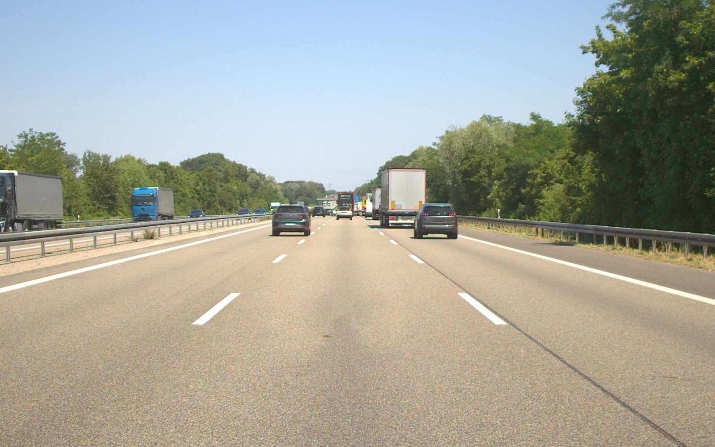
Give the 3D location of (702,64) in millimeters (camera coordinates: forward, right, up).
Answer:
(47076, 12047, 5520)

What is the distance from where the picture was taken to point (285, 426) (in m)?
9.11

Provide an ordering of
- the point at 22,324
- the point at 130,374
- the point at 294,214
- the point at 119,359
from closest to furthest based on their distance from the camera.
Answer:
the point at 130,374
the point at 119,359
the point at 22,324
the point at 294,214

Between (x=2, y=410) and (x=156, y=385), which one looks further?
(x=156, y=385)

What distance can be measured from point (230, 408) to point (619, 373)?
155 inches

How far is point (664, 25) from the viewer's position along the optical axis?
49138 millimetres

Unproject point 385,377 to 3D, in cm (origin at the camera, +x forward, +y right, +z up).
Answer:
(1184, 24, -134)

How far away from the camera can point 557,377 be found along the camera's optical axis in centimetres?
1192

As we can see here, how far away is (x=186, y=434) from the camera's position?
888cm

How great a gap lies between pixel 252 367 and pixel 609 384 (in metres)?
3.28

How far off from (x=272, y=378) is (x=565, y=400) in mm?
2656

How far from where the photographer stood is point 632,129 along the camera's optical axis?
196 ft

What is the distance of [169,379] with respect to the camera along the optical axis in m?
11.7

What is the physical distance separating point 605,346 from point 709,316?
171 inches

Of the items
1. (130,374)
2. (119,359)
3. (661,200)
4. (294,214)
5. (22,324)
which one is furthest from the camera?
(294,214)

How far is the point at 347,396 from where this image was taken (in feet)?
35.0

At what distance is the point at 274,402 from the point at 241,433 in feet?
4.86

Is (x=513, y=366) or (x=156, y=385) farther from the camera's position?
(x=513, y=366)

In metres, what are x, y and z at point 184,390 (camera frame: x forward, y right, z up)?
(11.01, -1.41, -1.35)

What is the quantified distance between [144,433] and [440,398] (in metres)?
2.64

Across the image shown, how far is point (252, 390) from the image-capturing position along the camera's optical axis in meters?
11.0

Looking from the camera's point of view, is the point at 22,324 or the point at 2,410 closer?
the point at 2,410

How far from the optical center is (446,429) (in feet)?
29.8
